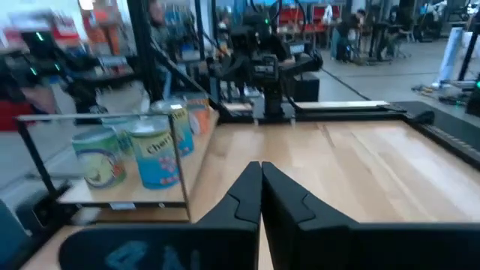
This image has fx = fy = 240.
Q1. Suppose the cans @ (157, 154) and a cup placed at the exact middle of the image trade positions. Which way does the cup travel, left or right?
A1. Left

Q2. In photo terms, if a rope tied to the raised shelf board @ (120, 193) is pulled leftwards, does the raised shelf board @ (120, 193) move toward the centre or away from the centre?
A2. Away from the centre

Q3. With x growing to the right, is centre_x minus the raised shelf board @ (120, 193)'s x less than zero?
A3. No

